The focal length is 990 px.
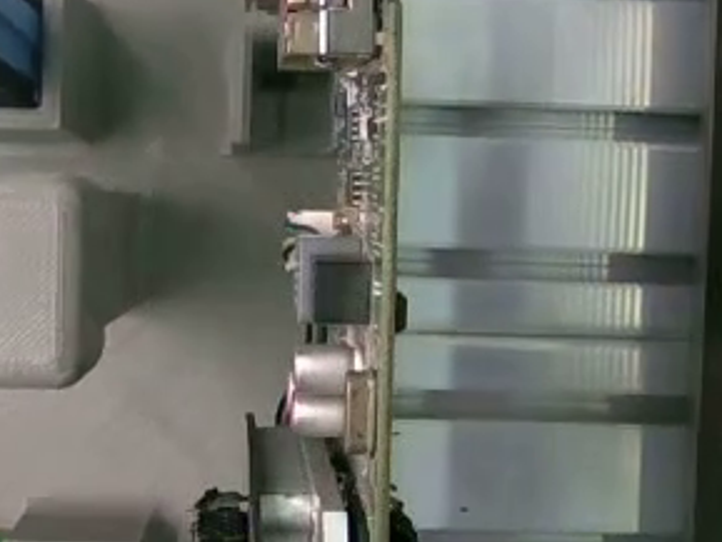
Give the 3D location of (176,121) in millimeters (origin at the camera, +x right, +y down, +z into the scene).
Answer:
(-51, -41, 265)

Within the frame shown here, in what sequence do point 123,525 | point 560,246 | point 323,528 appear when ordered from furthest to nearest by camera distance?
point 560,246 → point 123,525 → point 323,528

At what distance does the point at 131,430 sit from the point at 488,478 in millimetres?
101

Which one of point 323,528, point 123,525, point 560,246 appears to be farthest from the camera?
point 560,246

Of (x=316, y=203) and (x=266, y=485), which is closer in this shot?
(x=266, y=485)

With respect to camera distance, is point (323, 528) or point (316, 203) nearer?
point (323, 528)

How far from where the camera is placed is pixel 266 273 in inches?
10.58

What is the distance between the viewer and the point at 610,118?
0.926 ft

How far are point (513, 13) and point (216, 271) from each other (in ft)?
0.359

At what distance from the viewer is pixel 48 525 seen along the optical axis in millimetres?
256

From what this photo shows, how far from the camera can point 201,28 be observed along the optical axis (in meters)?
0.265

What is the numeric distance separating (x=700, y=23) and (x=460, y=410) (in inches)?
5.01

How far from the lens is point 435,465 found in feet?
0.928

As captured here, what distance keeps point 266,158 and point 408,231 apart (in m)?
0.045

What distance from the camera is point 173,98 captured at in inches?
10.41

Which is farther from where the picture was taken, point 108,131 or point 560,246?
point 560,246

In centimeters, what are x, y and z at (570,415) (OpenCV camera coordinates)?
(5.8, 4.1, 28.6)

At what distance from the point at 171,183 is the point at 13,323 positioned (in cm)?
14.3

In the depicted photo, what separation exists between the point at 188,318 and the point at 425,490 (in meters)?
0.083

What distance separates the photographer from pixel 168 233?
0.266 meters

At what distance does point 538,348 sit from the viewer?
0.284 meters

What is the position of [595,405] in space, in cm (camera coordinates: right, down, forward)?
(6.5, 3.8, 28.6)

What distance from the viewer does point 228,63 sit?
0.872ft
